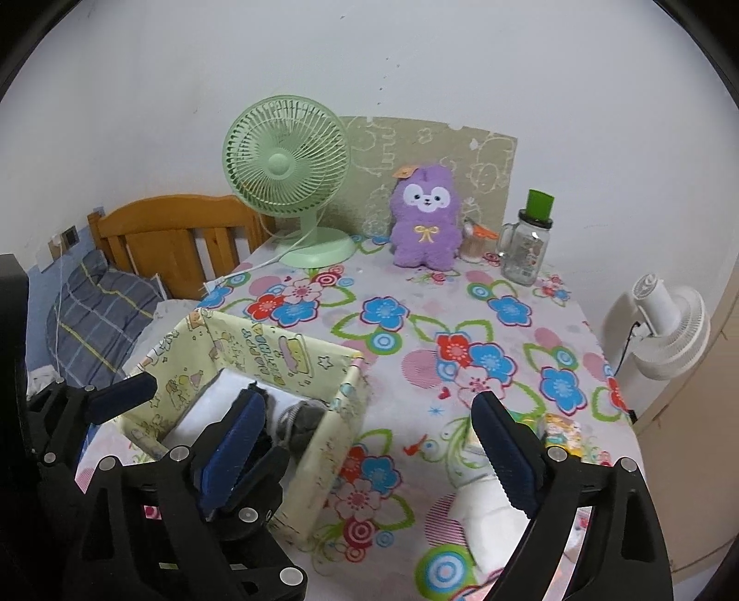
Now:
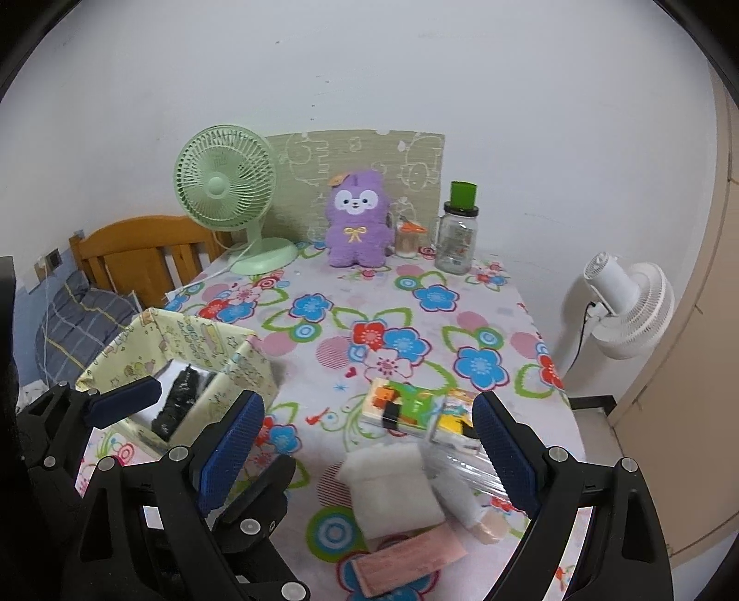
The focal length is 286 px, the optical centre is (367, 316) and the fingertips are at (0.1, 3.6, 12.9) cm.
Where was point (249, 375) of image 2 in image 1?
[354, 406]
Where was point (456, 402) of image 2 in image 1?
[557, 429]
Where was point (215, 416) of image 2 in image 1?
[324, 466]
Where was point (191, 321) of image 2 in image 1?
[264, 330]
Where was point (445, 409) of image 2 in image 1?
[548, 437]
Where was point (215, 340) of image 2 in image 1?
[298, 357]
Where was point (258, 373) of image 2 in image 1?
[359, 402]
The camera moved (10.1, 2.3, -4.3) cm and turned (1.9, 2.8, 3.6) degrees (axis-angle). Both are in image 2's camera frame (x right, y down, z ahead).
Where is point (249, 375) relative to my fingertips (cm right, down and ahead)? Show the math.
Same point in image 1: (354, 406)
Lens distortion: too large to triangulate
Depth ≈ 26.4 cm
Right of the camera ≈ -11.7 cm
Down from the camera ≈ 5.8 cm
From the fingertips = (right, down, depth) - fingertips = (-11.7, 5.8, 26.4) - (0.1, 3.6, 12.9) = (-11.8, 2.2, 13.5) cm
Is that point where the fingertips would close? no
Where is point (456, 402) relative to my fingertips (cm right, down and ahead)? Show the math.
Same point in image 1: (557, 429)
Lens distortion: too large to triangulate
Depth ≈ 28.0 cm
Right of the camera ≈ 9.4 cm
Down from the camera ≈ 9.0 cm
From the fingertips = (right, down, depth) - fingertips = (9.4, 9.0, 28.0) - (0.1, 3.6, 12.9) = (9.3, 5.4, 15.1) cm
Is that point where the fingertips would close? no
